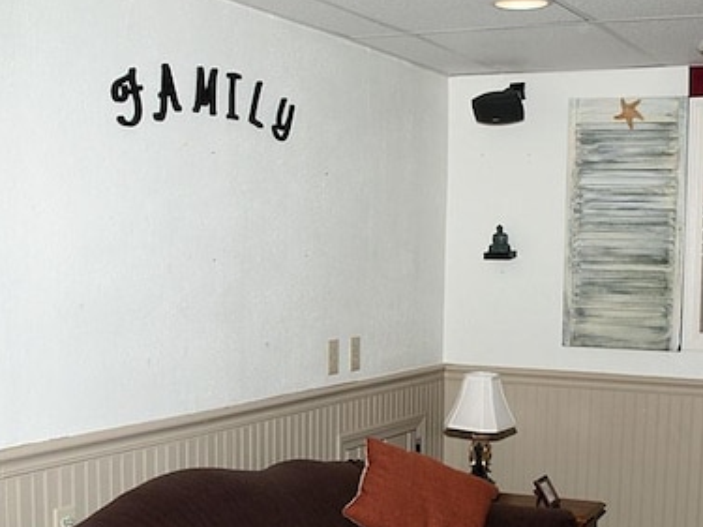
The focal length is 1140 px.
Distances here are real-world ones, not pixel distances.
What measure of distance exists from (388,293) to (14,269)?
6.84ft

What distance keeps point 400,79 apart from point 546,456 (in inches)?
70.3

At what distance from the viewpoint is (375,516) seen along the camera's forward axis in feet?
12.1

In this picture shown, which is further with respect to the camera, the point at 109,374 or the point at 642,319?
the point at 642,319

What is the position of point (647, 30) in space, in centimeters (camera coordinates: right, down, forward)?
(104, -82, 401)

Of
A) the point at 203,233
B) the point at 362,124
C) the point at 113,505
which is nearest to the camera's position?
the point at 113,505

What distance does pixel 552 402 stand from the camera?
5.04 m

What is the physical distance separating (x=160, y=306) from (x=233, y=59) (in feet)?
2.82

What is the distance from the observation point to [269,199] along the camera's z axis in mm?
3907

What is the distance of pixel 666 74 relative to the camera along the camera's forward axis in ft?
15.9

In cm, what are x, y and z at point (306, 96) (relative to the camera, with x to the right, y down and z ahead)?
(-16, -59, 411)

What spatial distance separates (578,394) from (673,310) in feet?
1.84

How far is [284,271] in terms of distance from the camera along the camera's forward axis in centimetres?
400

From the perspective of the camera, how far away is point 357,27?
161 inches

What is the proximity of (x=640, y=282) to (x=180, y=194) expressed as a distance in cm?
227

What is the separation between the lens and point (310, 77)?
413 cm

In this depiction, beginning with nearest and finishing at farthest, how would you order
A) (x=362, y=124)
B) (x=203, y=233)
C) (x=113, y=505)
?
1. (x=113, y=505)
2. (x=203, y=233)
3. (x=362, y=124)

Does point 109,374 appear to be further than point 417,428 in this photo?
No

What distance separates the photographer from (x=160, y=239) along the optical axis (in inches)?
134

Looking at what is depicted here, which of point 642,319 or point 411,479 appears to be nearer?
point 411,479

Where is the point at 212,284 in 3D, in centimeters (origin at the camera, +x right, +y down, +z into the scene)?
(-44, 7, 363)

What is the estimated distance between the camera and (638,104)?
4875 mm

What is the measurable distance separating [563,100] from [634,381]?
1.28 metres
